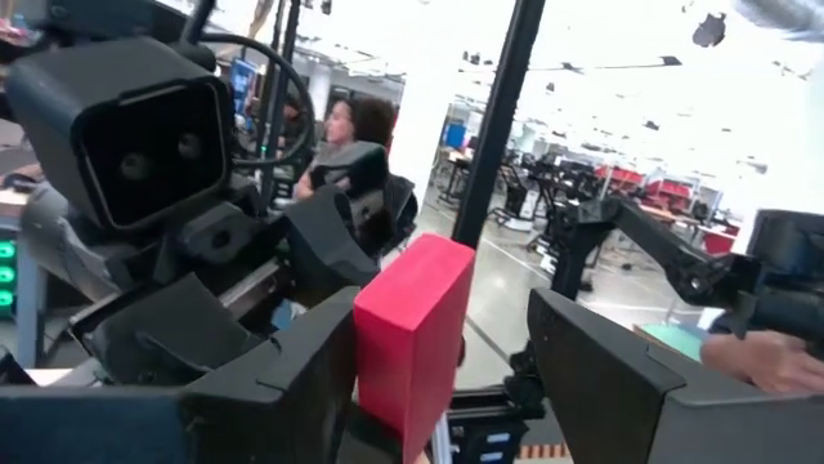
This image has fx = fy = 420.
**Question:** How far must I translate sideways so my jaws align with the red block? (in centimeters) Reply in plain English.
**Answer:** In the left-right direction, the red block is displaced from the claw by 1.1 cm left.

**Question:** If I'm looking through this camera, how far away is the red block? (in centimeters) Reply in plain English.
**Answer:** The depth of the red block is 9.5 cm.

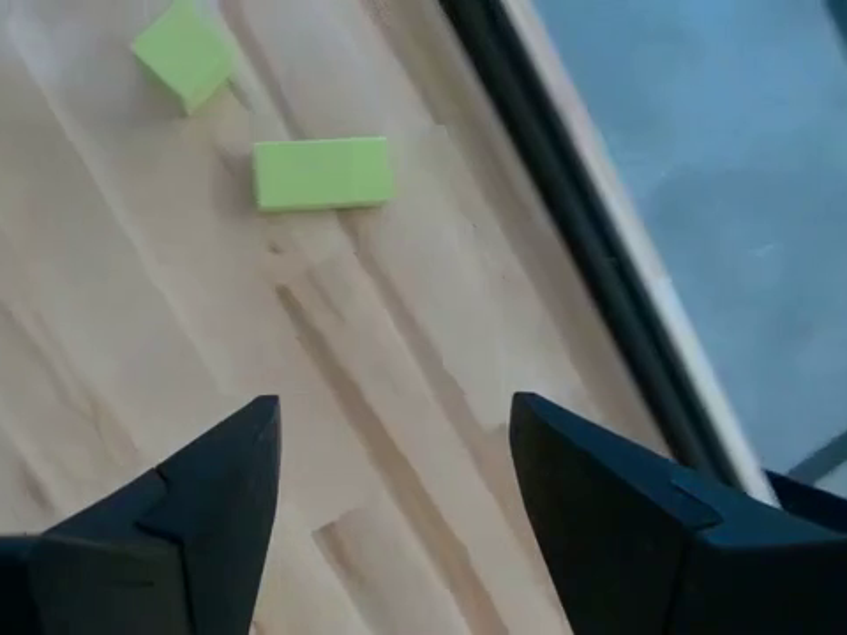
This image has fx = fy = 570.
**Question:** How far must I translate sideways so my jaws align with the yellow-green block seen at (327,173)? (in centimeters) Reply in plain English.
**Answer:** In the left-right direction, the yellow-green block seen at (327,173) is displaced from the claw by 2.0 cm left.

**Question:** If I'm looking through this camera, how far away is the yellow-green block seen at (327,173)? (in centimeters) Reply in plain English.
**Answer:** The depth of the yellow-green block seen at (327,173) is 25.9 cm.

